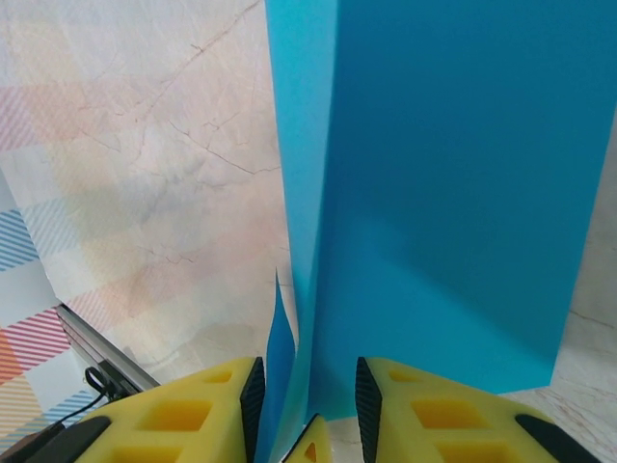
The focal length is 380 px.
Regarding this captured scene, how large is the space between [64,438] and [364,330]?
0.323 ft

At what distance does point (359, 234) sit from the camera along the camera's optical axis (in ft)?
0.40

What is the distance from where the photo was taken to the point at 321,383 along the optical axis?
6.52 inches

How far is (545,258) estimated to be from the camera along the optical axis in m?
0.09

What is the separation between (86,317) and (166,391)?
0.49 m

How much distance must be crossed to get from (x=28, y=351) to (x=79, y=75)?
1.902 ft

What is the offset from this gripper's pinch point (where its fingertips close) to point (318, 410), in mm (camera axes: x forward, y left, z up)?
(81, -5, -47)

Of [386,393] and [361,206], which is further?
[361,206]

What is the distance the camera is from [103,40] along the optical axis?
0.20m

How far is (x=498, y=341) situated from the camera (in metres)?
0.10

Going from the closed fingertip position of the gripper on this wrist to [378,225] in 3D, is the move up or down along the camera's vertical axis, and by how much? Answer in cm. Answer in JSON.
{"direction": "up", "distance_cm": 3.7}

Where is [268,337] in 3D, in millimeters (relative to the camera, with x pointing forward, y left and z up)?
(189, 18, -52)

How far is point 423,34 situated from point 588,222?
5.6cm

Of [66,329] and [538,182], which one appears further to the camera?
[66,329]

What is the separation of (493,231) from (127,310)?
33.2 centimetres

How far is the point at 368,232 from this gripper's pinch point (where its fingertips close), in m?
0.05

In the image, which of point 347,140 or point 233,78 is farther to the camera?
point 233,78

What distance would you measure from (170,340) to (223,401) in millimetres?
248

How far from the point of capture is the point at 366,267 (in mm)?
126

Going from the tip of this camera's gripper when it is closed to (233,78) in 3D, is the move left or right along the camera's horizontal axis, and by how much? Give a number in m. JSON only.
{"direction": "left", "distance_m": 0.027}

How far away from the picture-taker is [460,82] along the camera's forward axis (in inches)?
3.43

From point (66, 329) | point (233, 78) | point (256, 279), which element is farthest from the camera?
point (66, 329)

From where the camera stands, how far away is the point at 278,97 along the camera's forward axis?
12.8 cm

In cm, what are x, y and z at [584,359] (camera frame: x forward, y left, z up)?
(9.1, -6.8, -3.1)

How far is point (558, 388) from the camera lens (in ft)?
0.32

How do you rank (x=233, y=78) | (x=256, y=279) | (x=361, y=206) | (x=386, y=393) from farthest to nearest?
(x=256, y=279)
(x=233, y=78)
(x=361, y=206)
(x=386, y=393)

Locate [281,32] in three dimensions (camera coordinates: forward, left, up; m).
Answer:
(0.117, 0.007, 0.062)
